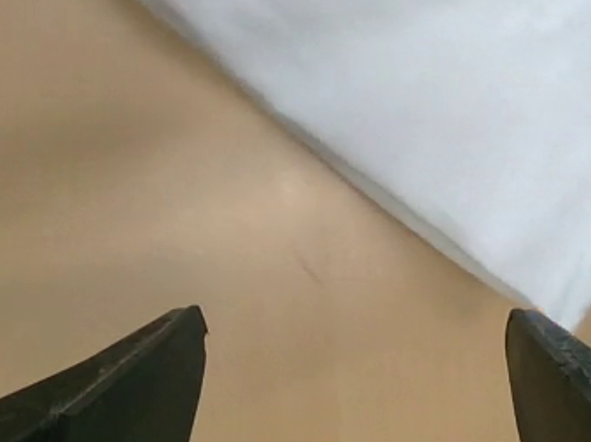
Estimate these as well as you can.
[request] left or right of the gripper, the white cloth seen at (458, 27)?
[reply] right
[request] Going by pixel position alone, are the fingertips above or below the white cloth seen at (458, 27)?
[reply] below
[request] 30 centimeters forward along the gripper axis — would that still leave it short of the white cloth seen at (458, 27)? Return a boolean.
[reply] false
